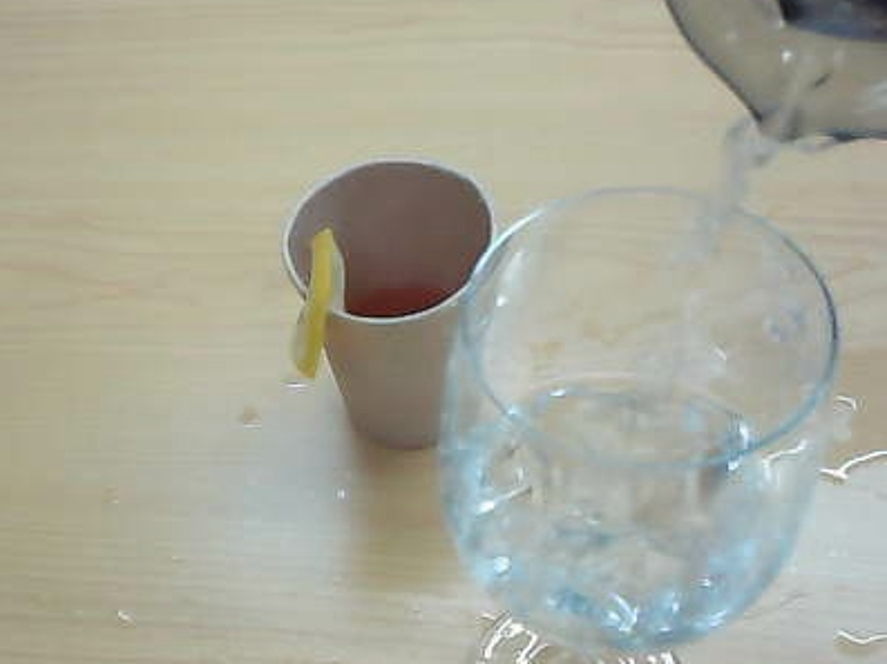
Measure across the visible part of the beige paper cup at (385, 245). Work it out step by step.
Physical size ≈ 9.0 cm
Edges: (344, 398), (408, 161)
Size in pixels = √((408 − 344)² + (398 − 161)²) = 245 px
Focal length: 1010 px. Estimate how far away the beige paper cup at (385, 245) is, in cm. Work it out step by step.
Distance from the camera = focal length × physical size ÷ size in pixels = 1010 × 9.0 ÷ 245 = 37.1 cm
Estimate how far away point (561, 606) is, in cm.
21.3
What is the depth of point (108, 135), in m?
0.535
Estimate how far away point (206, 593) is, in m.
0.379
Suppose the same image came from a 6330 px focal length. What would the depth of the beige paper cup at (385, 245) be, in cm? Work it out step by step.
Distance from the camera = focal length × physical size ÷ size in pixels = 6330 × 9.0 ÷ 245 = 232.5 cm
